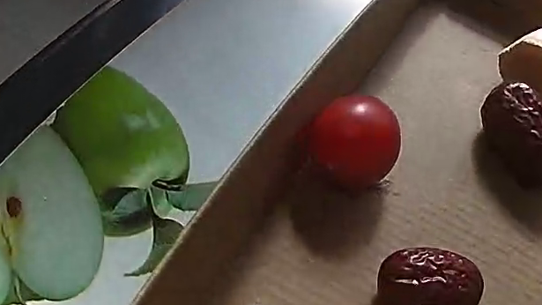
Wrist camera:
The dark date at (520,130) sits 192 mm from the camera.
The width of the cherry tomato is 29 mm.
